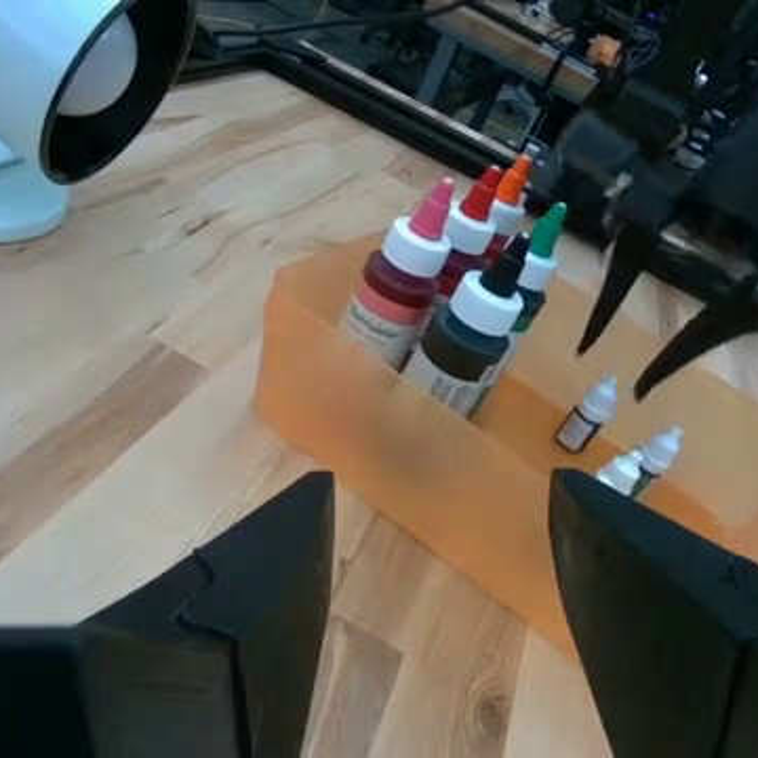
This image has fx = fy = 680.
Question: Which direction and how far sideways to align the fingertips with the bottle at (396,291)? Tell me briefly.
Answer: Probably 6 millimeters left.

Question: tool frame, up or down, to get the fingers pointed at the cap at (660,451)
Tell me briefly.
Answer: The gripper should go down.

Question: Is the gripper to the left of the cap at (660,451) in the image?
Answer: yes

